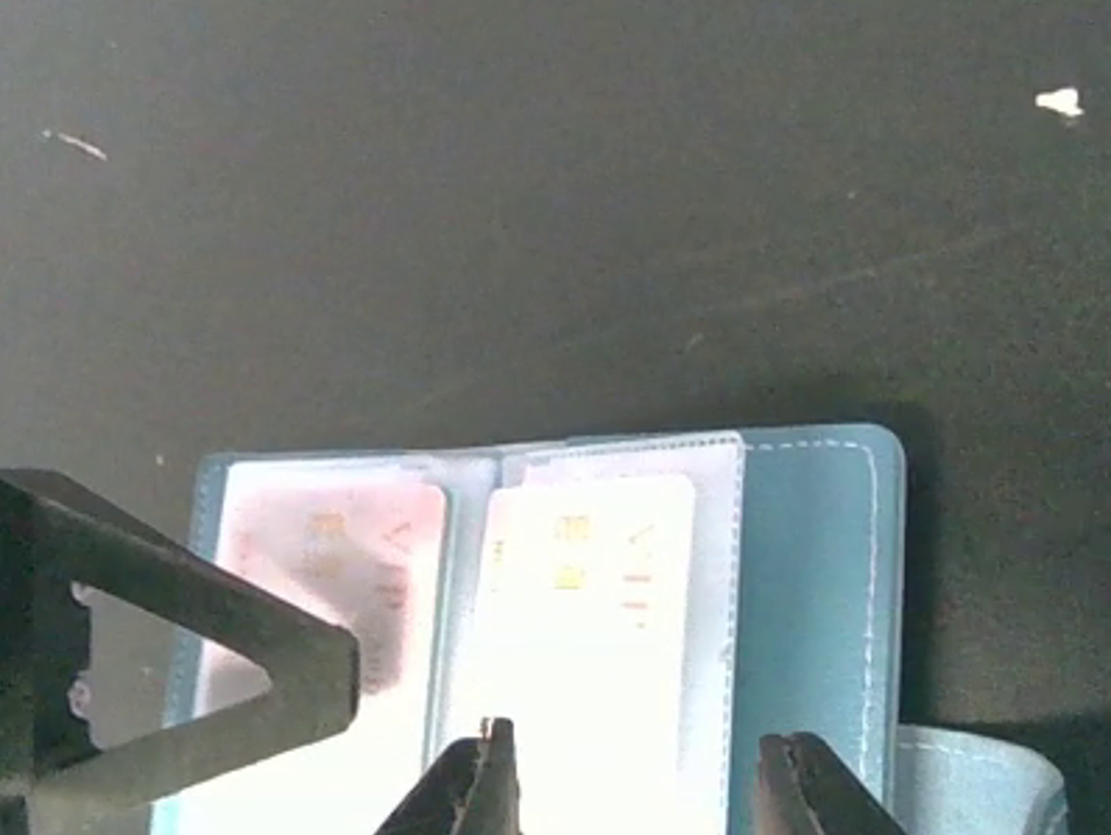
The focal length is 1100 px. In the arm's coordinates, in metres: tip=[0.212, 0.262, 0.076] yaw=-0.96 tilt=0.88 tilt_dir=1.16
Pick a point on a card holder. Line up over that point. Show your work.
Card holder: at (816, 582)
Spot straight below the gripper: (893, 764)
Error right in the image: about -0.007 m
Error up in the image: about 0.025 m
Image right, in the arm's axes = (cos(yaw), sin(yaw)) = (cos(-0.96), sin(-0.96)) = (0.574, -0.819)
Image up, in the arm's axes = (-sin(yaw), cos(yaw)) = (0.819, 0.574)
Move = error right * image right + error up * image up = -0.007 * (0.574, -0.819) + 0.025 * (0.819, 0.574) = (0.016, 0.020) m
Goal = tip + move = (0.212, 0.262) + (0.016, 0.020) = (0.228, 0.282) m
Distance to move = sqrt(0.016^2 + 0.020^2) = 0.026 m
Lined up before the move (within 0.02 m)? 0.026 >= 0.02, so no
